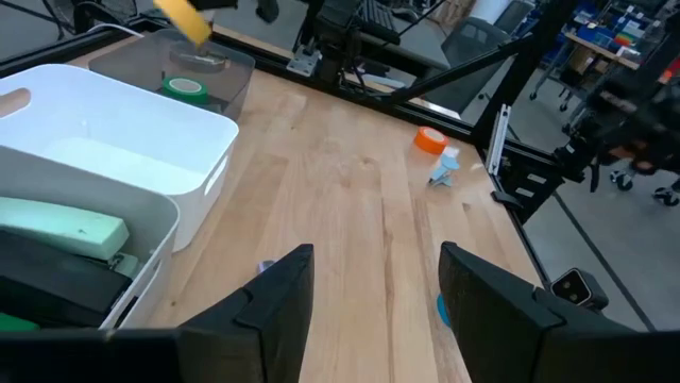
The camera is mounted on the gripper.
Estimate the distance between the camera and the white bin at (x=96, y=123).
About 36.9 cm

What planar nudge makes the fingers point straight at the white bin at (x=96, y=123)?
Left: 27.8 cm, up: 0.2 cm

